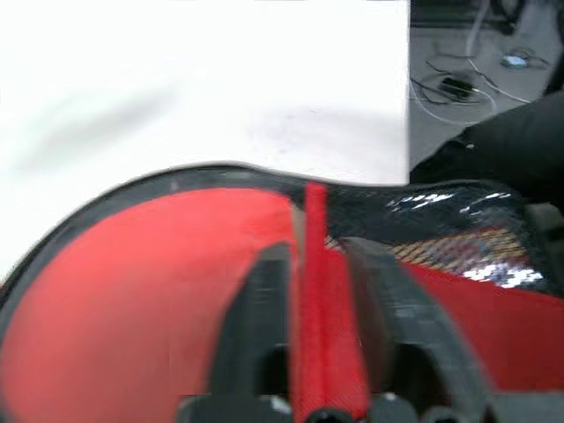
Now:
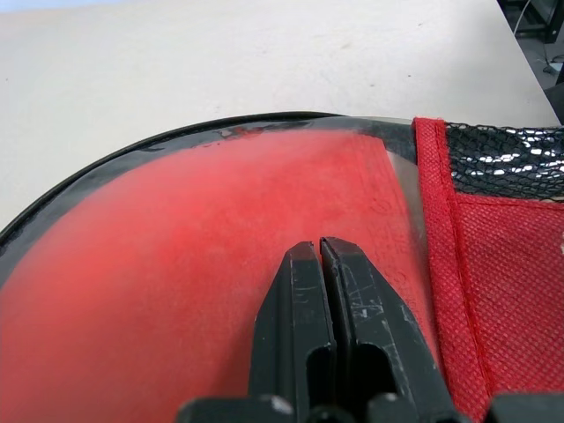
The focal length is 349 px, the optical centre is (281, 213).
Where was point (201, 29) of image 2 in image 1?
[160, 65]
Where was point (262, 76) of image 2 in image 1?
[205, 118]
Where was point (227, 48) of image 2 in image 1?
[180, 87]
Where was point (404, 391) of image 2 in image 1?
on the gripper
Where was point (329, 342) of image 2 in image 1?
on the gripper
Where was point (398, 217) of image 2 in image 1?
hidden
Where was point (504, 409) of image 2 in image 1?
on the gripper
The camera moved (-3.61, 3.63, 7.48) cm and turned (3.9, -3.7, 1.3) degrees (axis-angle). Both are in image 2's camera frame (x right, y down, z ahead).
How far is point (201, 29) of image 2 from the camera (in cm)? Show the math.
Match in image 1: (160, 65)
Lens distortion: small
Corrected for the turn = (160, 65) rotated by (-3.9, 3.7, -1.3) degrees = (185, 97)
Shift in y = 97 - 29 = 68 px
Pixels from centre = 97 - 213 = -116 px
Depth = (focal length * move down - pixels from centre * move ahead) / shift = (349 * 3.63 - (-116) * 7.48) / 68 = (1266.87 - (-867.68)) / 68 = 2134.55 / 68 = 31.4 cm
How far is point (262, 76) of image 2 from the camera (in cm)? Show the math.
Match in image 1: (205, 118)
Lens distortion: small
Corrected for the turn = (205, 118) rotated by (-3.9, 3.7, -1.3) degrees = (228, 145)
Shift in y = 145 - 76 = 69 px
Pixels from centre = 145 - 213 = -68 px
Depth = (focal length * move down - pixels from centre * move ahead) / shift = (349 * 3.63 - (-68) * 7.48) / 69 = (1266.87 - (-508.64)) / 69 = 1775.51 / 69 = 25.7 cm
